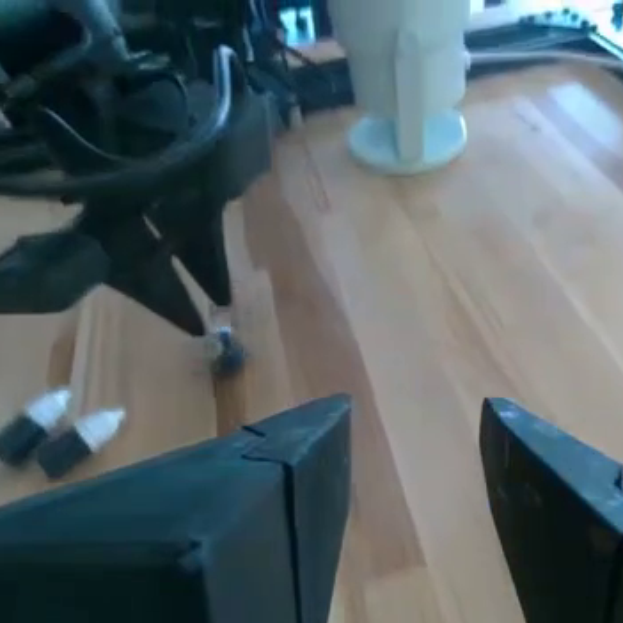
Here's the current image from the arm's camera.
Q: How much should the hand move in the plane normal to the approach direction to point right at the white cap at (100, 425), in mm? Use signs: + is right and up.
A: -157, -106
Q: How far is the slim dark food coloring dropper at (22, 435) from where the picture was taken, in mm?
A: 311
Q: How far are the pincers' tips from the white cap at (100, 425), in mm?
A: 258
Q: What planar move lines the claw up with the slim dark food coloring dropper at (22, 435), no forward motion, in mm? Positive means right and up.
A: -200, -111
